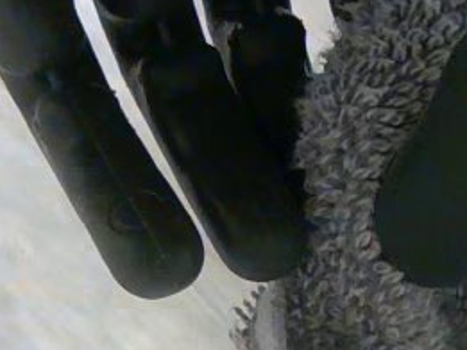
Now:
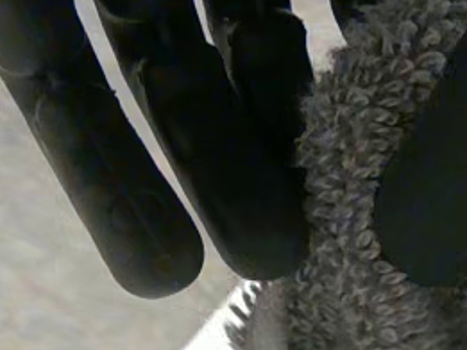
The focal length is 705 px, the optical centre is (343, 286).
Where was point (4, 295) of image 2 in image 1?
out of view
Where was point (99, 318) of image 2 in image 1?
out of view
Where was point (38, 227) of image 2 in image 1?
out of view
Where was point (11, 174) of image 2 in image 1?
out of view
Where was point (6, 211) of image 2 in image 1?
out of view
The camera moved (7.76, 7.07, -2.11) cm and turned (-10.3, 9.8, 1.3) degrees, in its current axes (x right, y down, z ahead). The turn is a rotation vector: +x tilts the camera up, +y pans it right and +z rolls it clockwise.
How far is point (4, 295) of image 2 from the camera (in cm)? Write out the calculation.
In image 1: out of view, so can't triangulate
Depth ~ 64.1 cm
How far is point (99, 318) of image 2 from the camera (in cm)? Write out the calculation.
In image 1: out of view, so can't triangulate
Depth ~ 68.0 cm
